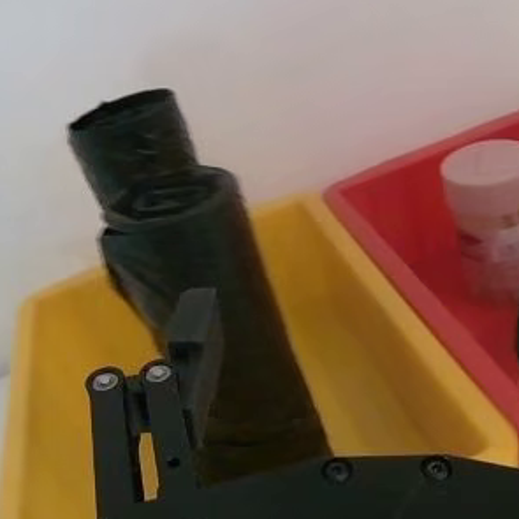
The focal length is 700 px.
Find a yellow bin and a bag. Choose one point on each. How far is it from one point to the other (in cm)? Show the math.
Yellow bin: at (23, 444), depth ≈ 29.7 cm
Bag: at (240, 356), depth ≈ 24.8 cm
Difference in the image plane ≈ 11.1 cm
Depth difference = 29.7 - 24.8 = 4.9 cm
Straight-line distance = sqrt(difference in the image plane^2 + depth difference^2) = sqrt(11.1^2 + 4.9^2) = 12.1 cm
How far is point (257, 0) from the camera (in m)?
0.40
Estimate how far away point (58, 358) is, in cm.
39.5
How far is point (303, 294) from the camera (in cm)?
45.6
